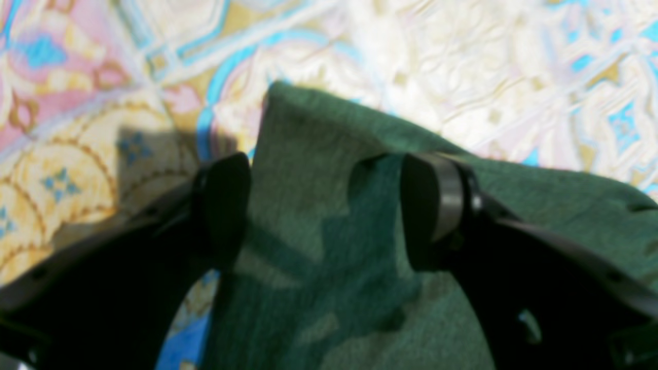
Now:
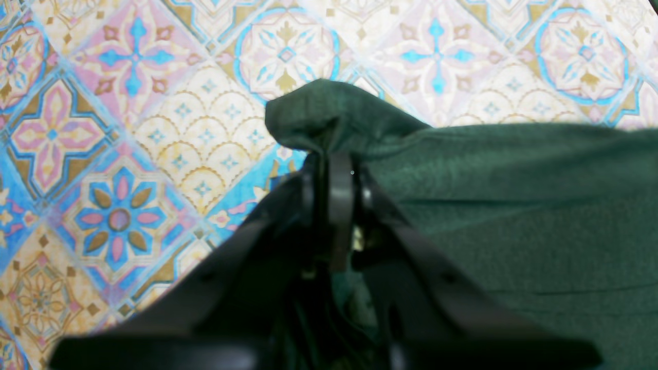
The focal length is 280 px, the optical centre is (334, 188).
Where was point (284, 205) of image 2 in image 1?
on the gripper
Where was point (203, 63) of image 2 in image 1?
[133, 88]
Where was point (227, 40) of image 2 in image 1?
[200, 58]
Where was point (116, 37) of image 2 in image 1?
out of view
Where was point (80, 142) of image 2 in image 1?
out of view
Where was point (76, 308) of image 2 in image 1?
out of view
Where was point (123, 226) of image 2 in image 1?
out of view
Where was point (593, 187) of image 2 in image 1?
out of view
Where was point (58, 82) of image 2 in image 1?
out of view
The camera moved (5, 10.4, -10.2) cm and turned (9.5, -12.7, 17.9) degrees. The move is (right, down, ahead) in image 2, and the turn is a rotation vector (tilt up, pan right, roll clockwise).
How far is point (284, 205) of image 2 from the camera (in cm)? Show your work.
Same point in image 1: it moves with the camera, so can't triangulate
Estimated depth: about 9.1 cm
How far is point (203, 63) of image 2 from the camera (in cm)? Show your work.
Same point in image 1: (133, 88)
Lens distortion: small
Without the rotation = (133, 88) rotated by (-9.5, 12.7, -17.9) degrees = (208, 193)
Disparity in y = 193 - 63 = 130 px
Pixels from centre = 193 - 188 = 5 px
Depth = (focal length * move down - pixels from centre * move ahead) / disparity = (280 * 10.4 - 5 * (-10.2)) / 130 = (2912 - (-51)) / 130 = 2963 / 130 = 22.8 cm
